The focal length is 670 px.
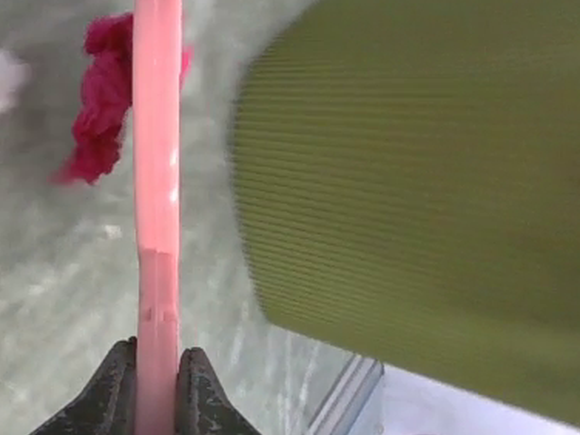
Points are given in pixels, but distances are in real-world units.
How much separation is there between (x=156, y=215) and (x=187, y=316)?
8.97 inches

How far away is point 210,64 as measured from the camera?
354 mm

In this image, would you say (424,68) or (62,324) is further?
(424,68)

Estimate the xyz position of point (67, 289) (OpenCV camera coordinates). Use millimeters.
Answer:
(-97, 31, 279)

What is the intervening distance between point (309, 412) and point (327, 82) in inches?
11.86

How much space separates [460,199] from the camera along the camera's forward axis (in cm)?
31.8

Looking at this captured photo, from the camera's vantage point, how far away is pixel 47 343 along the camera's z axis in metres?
0.272

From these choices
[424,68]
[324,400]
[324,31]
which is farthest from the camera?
[324,400]

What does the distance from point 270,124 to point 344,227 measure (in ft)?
0.225

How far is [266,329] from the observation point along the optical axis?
0.455 meters

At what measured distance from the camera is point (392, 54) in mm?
352

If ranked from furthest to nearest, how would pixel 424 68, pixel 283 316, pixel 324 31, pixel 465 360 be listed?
pixel 283 316 → pixel 324 31 → pixel 465 360 → pixel 424 68

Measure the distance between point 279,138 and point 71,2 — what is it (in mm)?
138

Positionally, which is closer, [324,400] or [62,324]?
[62,324]

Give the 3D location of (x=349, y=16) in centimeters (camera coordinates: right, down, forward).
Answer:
(3.2, -11.4, 40.0)

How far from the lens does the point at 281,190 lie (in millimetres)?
372

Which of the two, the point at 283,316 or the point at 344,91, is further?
the point at 283,316

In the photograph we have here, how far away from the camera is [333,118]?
35.0cm

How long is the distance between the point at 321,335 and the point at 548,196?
182mm

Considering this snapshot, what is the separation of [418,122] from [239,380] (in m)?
0.204

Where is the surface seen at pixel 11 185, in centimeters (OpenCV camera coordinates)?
(-10.7, -1.3, 24.5)

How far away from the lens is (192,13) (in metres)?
0.333

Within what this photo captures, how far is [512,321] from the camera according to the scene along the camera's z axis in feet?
1.092
